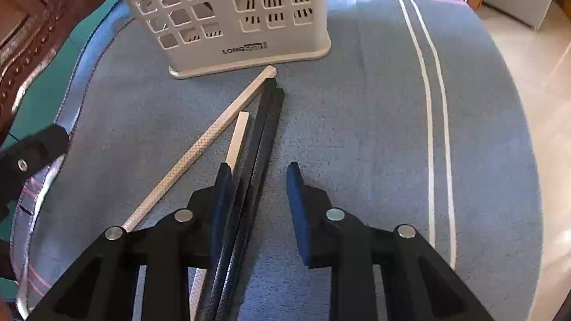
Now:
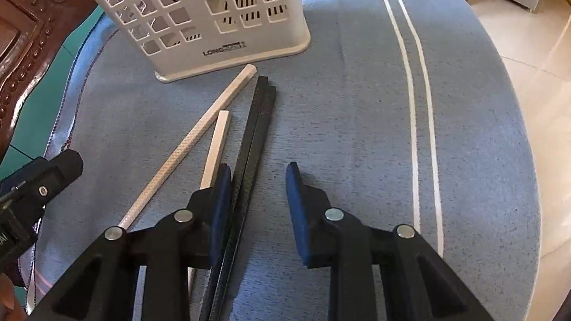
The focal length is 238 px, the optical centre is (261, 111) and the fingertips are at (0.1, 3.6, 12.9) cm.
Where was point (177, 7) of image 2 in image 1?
[202, 1]
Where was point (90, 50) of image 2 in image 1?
[100, 40]
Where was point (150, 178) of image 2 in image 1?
[160, 177]
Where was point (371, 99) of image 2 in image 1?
[390, 108]
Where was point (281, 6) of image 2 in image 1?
[305, 10]
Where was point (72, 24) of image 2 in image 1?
[83, 12]
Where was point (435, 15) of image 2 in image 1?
[450, 30]
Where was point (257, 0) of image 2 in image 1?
[285, 1]
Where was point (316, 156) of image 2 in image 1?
[336, 162]
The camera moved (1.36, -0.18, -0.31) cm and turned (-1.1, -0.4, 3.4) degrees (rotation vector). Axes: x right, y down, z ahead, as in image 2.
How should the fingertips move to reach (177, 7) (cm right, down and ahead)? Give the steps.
Match in image 1: (202, 1)
Lens distortion: too large to triangulate
Depth ≈ 13.2 cm
Right of the camera ≈ -5.2 cm
Down from the camera ≈ -6.4 cm
Offset = (right, down, depth) - fingertips = (-5.2, -6.4, 13.2) - (0.1, 3.6, 12.9) = (-5.3, -10.0, 0.3) cm
If I closed now, would that point be between the fingertips? no
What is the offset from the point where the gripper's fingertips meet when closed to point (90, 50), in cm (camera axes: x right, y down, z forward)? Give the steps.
Match in image 1: (100, 40)
Lens distortion: too large to triangulate
Depth ≈ 21.2 cm
Right of the camera ≈ -19.3 cm
Down from the camera ≈ -6.8 cm
Offset = (right, down, depth) - fingertips = (-19.3, -6.8, 21.2) - (0.1, 3.6, 12.9) = (-19.4, -10.4, 8.3) cm
If I closed now, would that point be between the fingertips? no
